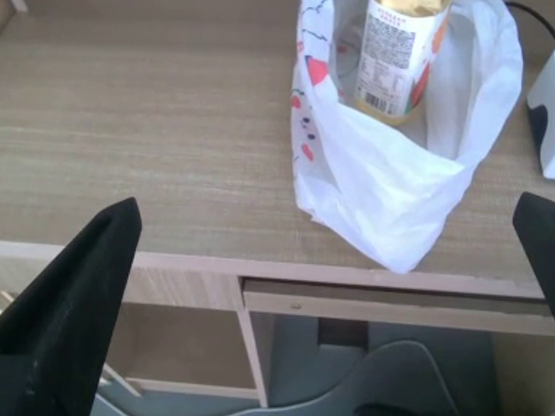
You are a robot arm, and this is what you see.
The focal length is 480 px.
[request] From the spot at pixel (427,374), how far is the bag at (399,136), in inches? No need to be exact.
[reply] 33 in
[request] Depth check: which is nearer the camera, the spot at pixel (151,323) or the bag at (399,136)?
[reply] the bag at (399,136)
[request] For this image, determine the depth of the spot at pixel (342,48). [inches] No need to be exact.
[reply] 21 in
